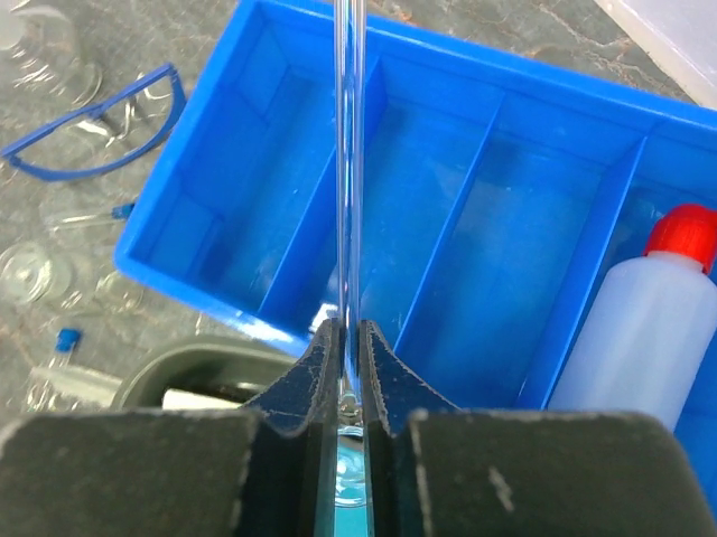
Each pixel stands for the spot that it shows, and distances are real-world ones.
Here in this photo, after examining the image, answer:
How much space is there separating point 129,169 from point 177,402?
204mm

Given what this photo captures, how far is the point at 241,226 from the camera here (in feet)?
1.09

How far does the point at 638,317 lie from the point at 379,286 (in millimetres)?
156

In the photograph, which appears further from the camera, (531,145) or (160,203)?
(531,145)

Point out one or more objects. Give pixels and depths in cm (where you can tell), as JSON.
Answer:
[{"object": "red nozzle", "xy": [682, 232], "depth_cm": 24.6}, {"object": "blue divided bin", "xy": [448, 224], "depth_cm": 25.9}, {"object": "thin clear glass rod", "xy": [348, 168]}]

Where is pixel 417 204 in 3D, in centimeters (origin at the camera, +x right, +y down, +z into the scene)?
(4.4, -4.7, 31.6)

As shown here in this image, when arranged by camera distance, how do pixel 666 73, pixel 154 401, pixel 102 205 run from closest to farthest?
pixel 154 401, pixel 666 73, pixel 102 205

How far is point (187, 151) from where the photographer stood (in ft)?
0.87

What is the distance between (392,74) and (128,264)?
0.671ft

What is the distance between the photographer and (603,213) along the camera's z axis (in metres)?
0.26

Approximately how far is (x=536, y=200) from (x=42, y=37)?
15.34 inches

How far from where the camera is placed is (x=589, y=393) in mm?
231

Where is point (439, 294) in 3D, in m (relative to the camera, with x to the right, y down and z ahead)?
(0.057, 0.017, 0.299)

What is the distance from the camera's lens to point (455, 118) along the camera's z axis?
0.31 metres

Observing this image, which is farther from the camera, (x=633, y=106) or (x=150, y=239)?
(x=150, y=239)

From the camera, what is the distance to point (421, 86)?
0.29 metres

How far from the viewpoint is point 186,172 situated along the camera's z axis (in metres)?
0.27

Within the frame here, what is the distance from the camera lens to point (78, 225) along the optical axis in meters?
0.36
